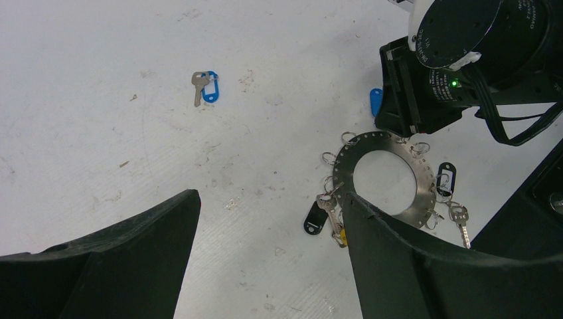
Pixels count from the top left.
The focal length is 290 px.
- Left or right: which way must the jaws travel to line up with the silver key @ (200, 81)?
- left
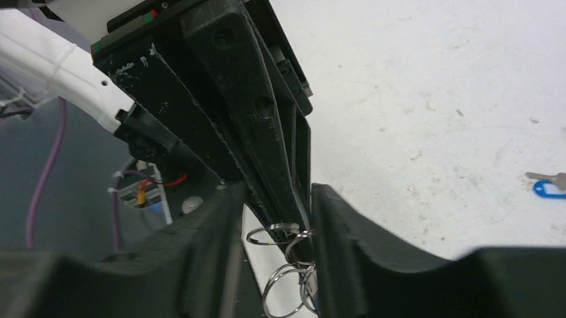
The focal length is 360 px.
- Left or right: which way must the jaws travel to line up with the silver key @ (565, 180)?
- right
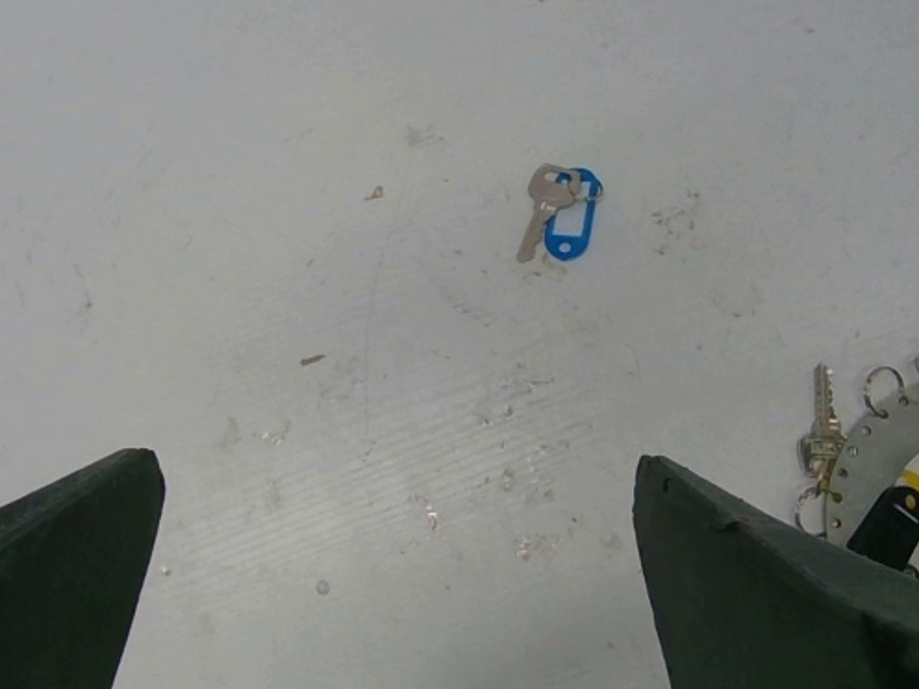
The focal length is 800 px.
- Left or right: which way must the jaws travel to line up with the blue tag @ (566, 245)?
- right
